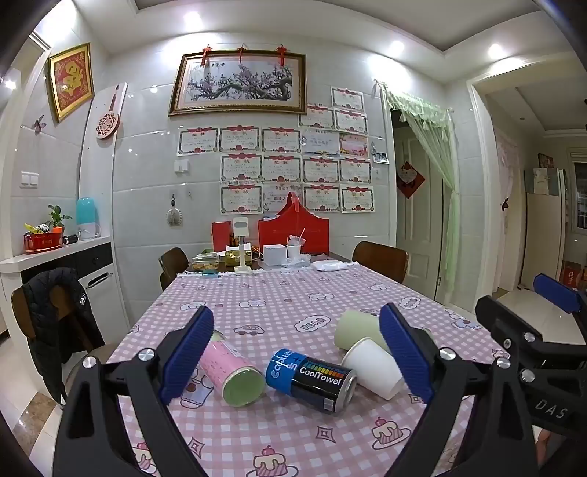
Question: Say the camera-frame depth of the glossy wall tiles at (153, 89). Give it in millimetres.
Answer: Close to 1099 millimetres.

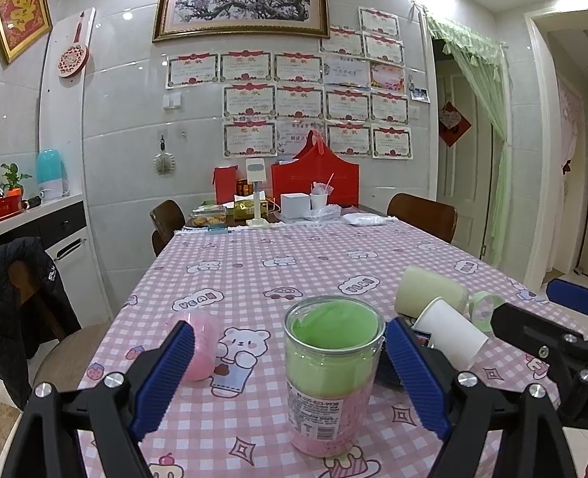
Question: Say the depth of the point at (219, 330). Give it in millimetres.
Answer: Close to 376 millimetres.

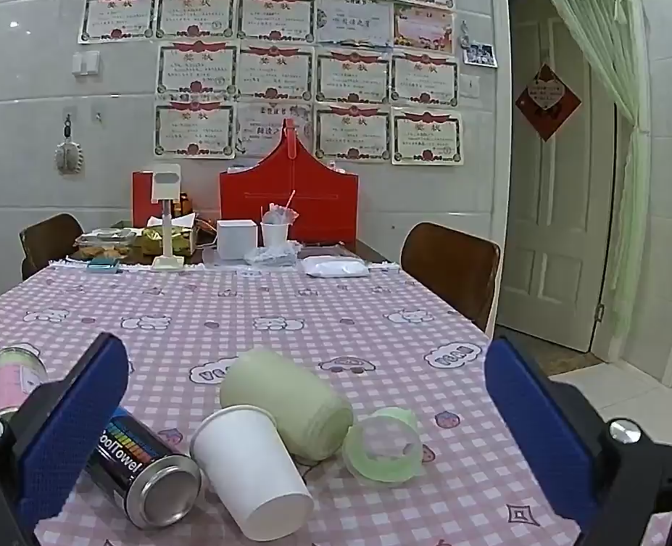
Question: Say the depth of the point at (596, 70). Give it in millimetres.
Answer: Close to 1614 millimetres.

